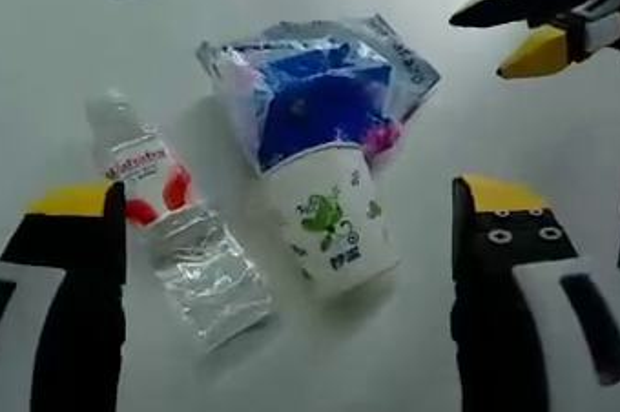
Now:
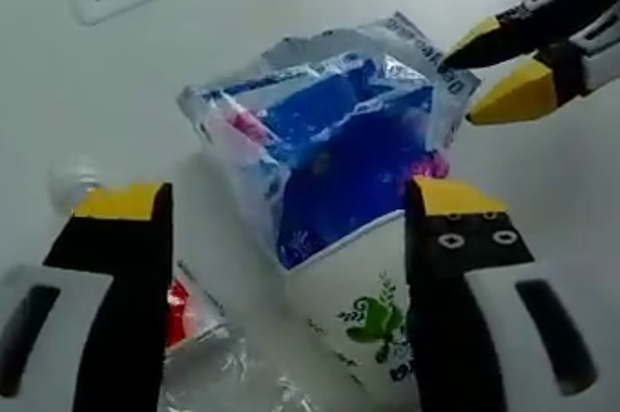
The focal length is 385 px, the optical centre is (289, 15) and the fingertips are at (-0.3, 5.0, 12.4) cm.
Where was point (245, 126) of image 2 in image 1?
[245, 73]
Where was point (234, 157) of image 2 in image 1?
[236, 91]
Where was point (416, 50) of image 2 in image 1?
[388, 44]
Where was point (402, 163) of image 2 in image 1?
[362, 121]
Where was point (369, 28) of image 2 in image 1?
[351, 23]
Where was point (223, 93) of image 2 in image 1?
[231, 49]
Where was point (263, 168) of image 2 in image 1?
[256, 94]
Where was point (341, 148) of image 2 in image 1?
[314, 97]
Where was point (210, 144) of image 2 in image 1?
[220, 81]
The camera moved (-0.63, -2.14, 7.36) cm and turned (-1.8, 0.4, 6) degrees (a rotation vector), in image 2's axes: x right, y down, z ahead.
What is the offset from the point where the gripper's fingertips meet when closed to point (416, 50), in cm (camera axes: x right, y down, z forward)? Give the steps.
Same point in image 1: (388, 44)
Lens distortion: too large to triangulate
Estimated depth ≈ 30.6 cm
Right of the camera ≈ 10.5 cm
Down from the camera ≈ 2.9 cm
From the fingertips = (right, down, depth) - fingertips = (10.5, 2.9, 30.6) - (-0.3, 5.0, 12.4) = (10.8, -2.1, 18.2) cm
Between the fingers? no
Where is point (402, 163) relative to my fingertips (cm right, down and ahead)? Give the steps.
Same point in image 1: (362, 121)
Lens distortion: too large to triangulate
Estimated depth ≈ 20.7 cm
Right of the camera ≈ 6.6 cm
Down from the camera ≈ 8.6 cm
From the fingertips = (right, down, depth) - fingertips = (6.6, 8.6, 20.7) - (-0.3, 5.0, 12.4) = (6.9, 3.6, 8.3) cm
Between the fingers? no
